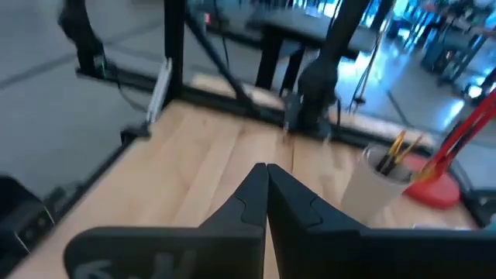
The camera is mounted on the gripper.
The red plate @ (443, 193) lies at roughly 53.0 centimetres from the camera.
